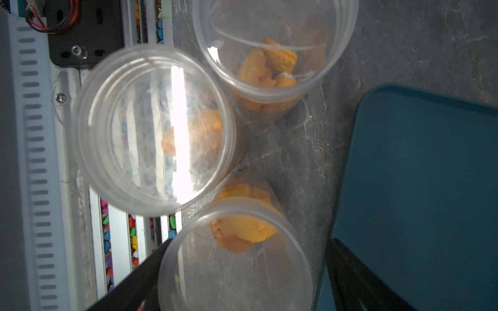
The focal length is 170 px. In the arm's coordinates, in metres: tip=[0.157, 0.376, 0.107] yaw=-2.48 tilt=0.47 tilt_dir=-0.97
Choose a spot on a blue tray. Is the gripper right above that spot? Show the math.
Blue tray: at (415, 219)
Where the gripper would land: (248, 201)
Error right in the image: about 0.184 m
Error up in the image: about -0.018 m
Image right, in the arm's axes = (cos(yaw), sin(yaw)) = (cos(-2.48), sin(-2.48)) = (-0.789, -0.614)
Image up, in the arm's axes = (-sin(yaw), cos(yaw)) = (0.614, -0.789)
Move = error right * image right + error up * image up = 0.184 * (-0.789, -0.614) + (-0.018) * (0.614, -0.789) = (-0.156, -0.099) m
Goal = tip + move = (0.157, 0.376) + (-0.156, -0.099) = (0.001, 0.277) m
Distance to move = sqrt((-0.156)^2 + (-0.099)^2) = 0.185 m
Lined up (within 0.02 m)? 0.185 >= 0.02, so no
